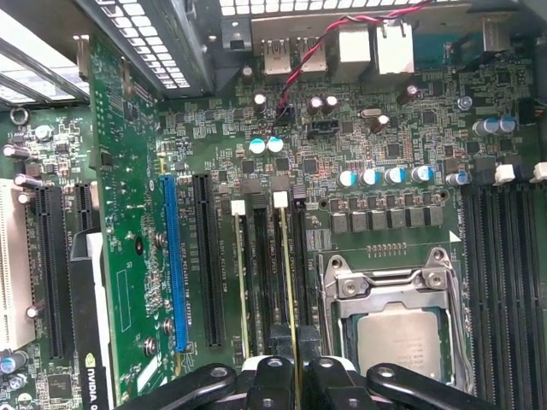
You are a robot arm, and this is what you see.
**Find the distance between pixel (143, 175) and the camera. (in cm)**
About 14.5 centimeters.

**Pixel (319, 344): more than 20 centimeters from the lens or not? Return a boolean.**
false

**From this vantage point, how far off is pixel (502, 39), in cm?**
16.0 centimeters, roughly.

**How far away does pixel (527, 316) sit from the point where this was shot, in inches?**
7.2 inches from the camera.

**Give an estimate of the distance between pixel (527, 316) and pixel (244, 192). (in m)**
Around 0.169 meters, point to point.

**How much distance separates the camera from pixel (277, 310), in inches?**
The depth is 7.1 inches.

